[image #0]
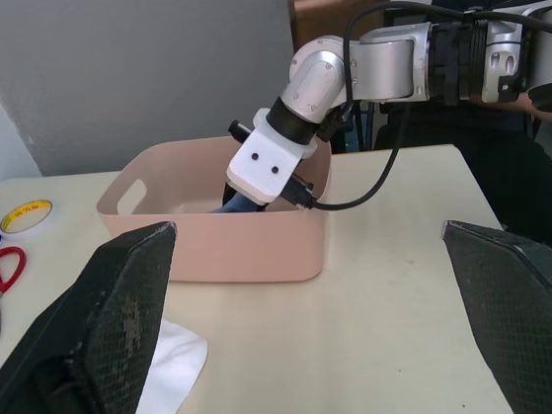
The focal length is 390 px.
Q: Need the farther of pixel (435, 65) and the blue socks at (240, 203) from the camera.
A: the blue socks at (240, 203)
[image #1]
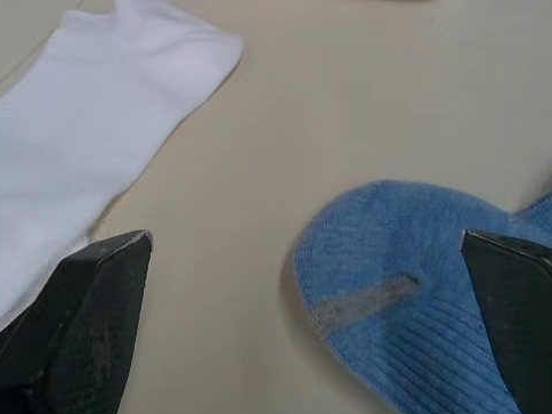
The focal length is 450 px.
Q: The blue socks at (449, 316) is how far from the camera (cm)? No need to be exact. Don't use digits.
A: twelve centimetres
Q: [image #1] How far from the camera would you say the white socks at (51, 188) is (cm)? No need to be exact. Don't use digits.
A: fifteen centimetres
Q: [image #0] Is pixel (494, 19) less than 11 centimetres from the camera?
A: no
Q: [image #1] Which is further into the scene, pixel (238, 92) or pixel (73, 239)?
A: pixel (238, 92)
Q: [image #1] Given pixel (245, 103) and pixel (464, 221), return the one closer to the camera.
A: pixel (464, 221)
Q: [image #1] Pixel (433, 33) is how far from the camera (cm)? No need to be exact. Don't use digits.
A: twenty-four centimetres
